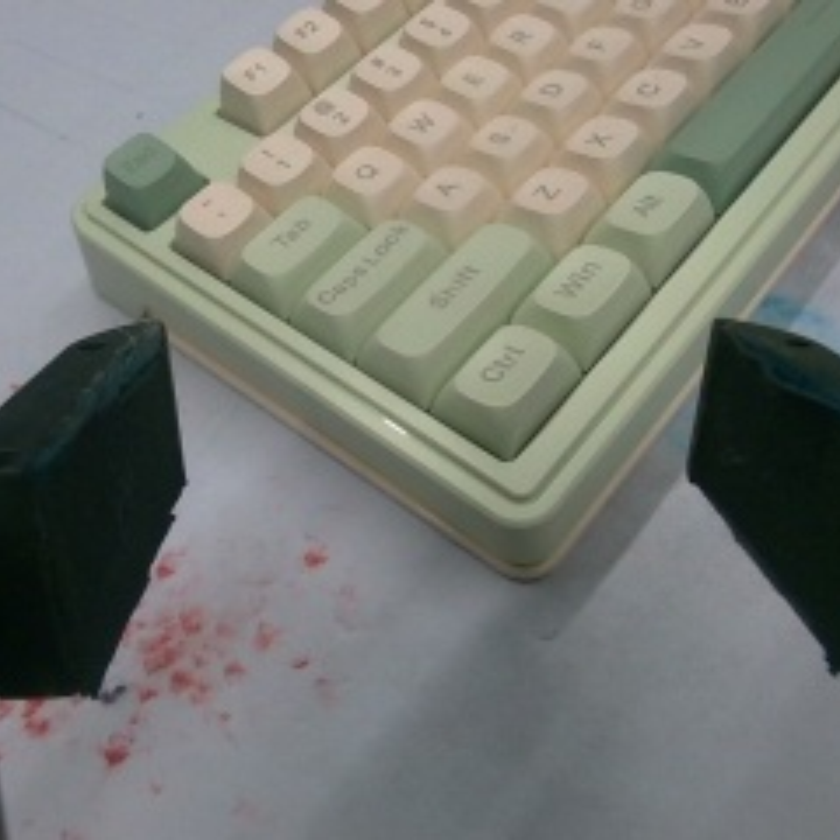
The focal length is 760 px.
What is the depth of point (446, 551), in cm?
14.7
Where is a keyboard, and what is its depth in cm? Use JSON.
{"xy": [467, 201], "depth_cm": 15.6}
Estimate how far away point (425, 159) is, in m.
0.17
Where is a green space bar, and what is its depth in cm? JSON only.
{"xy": [726, 141], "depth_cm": 15.3}
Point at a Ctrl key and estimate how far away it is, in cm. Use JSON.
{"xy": [155, 180], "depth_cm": 17.2}
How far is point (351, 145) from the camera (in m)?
0.17
